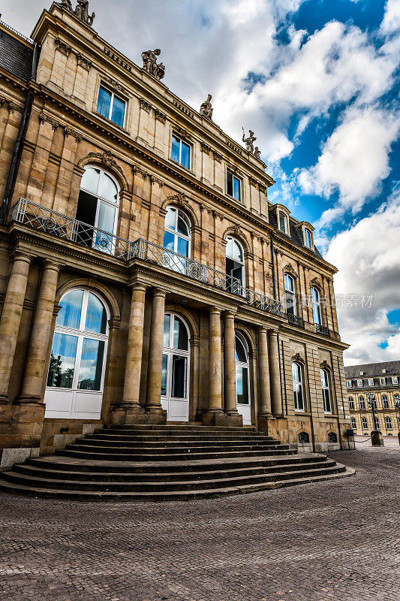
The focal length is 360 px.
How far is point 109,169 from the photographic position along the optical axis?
1529cm

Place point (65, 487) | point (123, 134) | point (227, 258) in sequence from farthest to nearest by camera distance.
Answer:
point (227, 258) → point (123, 134) → point (65, 487)

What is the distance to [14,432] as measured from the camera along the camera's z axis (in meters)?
9.86

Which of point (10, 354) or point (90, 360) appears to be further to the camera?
point (90, 360)

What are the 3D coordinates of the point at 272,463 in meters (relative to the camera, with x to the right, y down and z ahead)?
(2.15, 4.82, 10.59)

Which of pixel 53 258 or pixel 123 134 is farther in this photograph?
pixel 123 134

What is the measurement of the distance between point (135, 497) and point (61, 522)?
198cm

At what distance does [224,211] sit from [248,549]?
17197 millimetres

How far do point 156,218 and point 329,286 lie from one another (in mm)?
16908

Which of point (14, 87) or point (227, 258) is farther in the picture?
point (227, 258)

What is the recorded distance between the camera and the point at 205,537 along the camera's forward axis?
5.06 metres

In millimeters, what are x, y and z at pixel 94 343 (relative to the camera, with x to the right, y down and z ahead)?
(-3804, 1563, 12969)

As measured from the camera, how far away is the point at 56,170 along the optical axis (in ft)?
44.0

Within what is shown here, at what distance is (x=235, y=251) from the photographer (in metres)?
20.3

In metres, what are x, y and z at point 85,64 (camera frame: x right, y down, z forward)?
(-5.02, -10.28, 15.65)

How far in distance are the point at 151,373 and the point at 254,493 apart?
5.83 metres

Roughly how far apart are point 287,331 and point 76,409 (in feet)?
44.4

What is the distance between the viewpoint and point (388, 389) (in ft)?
228

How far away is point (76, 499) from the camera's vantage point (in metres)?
7.03

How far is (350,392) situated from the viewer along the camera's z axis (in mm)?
75938

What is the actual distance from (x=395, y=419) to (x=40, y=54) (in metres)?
74.8

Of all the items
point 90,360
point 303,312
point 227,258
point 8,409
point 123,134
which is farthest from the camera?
point 303,312

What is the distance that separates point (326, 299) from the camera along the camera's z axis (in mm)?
26812
